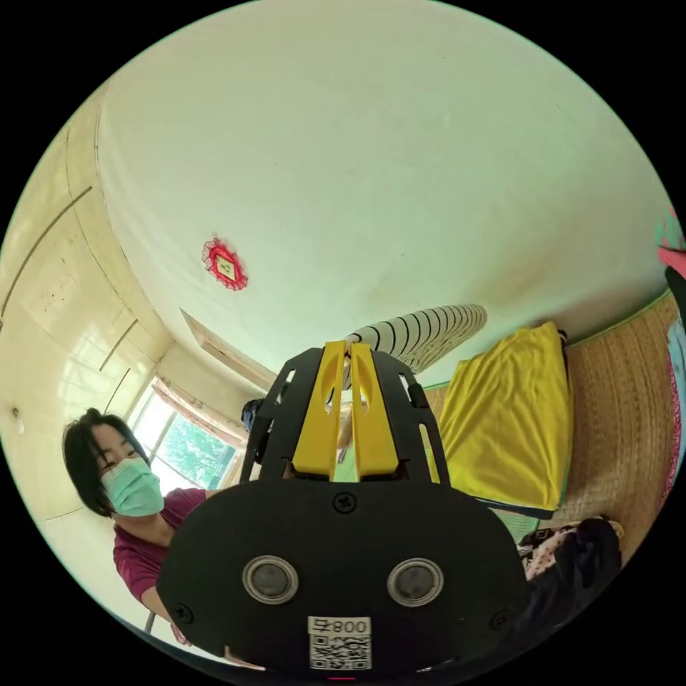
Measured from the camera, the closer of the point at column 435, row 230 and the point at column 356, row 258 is the point at column 435, row 230.
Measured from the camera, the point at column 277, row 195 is 44.7 cm away.
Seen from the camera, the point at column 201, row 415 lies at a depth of 299.0 cm.
